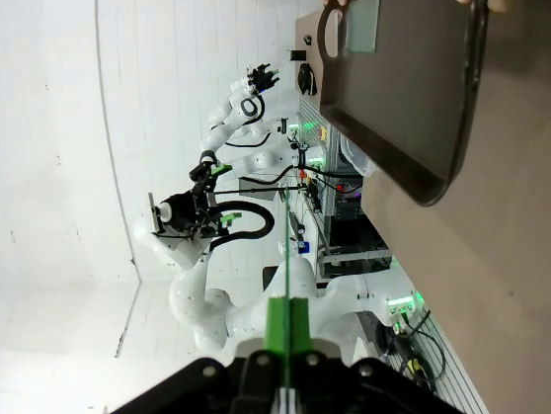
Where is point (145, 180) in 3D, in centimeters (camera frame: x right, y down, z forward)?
(-127.5, -26.9, 331.1)

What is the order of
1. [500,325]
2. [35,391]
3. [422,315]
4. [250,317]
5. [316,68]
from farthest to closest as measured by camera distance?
[35,391], [316,68], [250,317], [422,315], [500,325]

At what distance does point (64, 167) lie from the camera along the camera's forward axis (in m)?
3.08

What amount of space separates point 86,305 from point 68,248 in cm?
67.2

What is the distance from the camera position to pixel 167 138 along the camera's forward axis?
3163 millimetres

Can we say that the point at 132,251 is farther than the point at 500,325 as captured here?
Yes

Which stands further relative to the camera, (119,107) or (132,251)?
(132,251)

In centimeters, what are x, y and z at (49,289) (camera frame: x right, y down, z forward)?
(-274.0, 95.9, 359.2)

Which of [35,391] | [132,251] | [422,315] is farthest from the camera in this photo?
[132,251]

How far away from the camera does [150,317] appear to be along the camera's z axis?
341.3 cm

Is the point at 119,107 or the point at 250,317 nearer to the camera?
the point at 250,317

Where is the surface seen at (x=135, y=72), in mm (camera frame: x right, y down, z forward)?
(-1240, -1201, 2823)

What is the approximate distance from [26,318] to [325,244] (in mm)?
3409

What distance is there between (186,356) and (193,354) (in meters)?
0.07

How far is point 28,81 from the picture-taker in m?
2.62

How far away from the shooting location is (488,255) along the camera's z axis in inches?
18.04

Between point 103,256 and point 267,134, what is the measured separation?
2380mm

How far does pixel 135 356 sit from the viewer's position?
295.0 centimetres

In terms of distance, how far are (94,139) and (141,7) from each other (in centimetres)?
130.2

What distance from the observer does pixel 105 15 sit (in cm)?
252.2

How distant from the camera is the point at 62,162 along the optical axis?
305.2cm

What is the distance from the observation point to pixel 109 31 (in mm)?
2597

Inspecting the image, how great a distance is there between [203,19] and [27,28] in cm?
171.5
